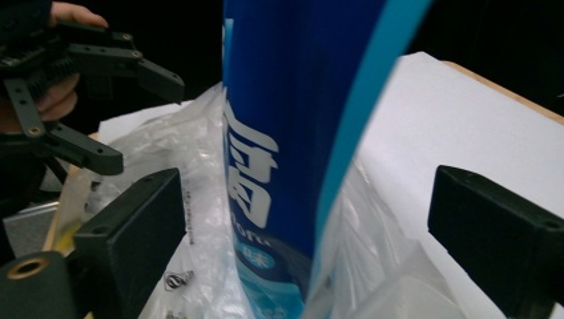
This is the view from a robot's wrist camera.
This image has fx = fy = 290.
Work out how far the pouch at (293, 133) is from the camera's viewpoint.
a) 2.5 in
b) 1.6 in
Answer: a
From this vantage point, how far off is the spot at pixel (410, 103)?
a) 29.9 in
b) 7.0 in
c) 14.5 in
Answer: c
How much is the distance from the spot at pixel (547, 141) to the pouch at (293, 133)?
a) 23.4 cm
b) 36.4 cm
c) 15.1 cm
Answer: b
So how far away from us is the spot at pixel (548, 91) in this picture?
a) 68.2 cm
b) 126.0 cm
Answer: b
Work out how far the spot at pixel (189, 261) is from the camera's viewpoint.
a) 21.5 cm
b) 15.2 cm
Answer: a
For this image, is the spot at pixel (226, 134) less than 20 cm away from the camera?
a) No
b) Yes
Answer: b
